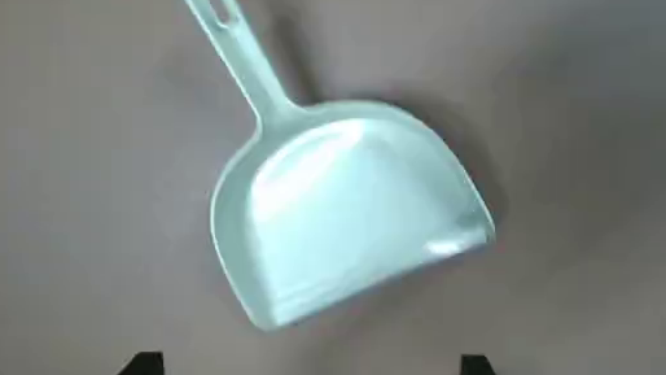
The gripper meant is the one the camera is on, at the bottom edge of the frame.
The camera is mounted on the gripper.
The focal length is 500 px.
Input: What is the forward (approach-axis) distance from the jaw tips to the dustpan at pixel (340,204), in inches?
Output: 12.0 in
